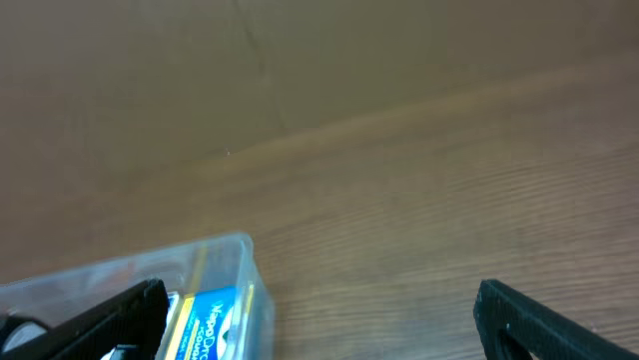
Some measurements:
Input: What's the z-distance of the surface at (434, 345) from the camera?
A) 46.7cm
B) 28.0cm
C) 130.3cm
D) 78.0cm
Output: B
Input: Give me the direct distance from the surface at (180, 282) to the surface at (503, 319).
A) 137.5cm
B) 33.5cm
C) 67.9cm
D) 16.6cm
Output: B
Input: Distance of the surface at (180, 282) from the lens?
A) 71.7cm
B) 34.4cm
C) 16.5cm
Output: B
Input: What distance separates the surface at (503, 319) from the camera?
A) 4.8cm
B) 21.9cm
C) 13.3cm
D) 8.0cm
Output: D
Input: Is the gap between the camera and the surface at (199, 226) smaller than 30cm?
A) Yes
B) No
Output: B
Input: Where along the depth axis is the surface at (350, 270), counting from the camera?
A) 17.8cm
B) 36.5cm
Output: B
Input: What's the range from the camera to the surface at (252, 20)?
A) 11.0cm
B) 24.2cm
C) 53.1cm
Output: C
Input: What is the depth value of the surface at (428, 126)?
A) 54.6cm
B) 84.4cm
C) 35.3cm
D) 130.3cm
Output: A
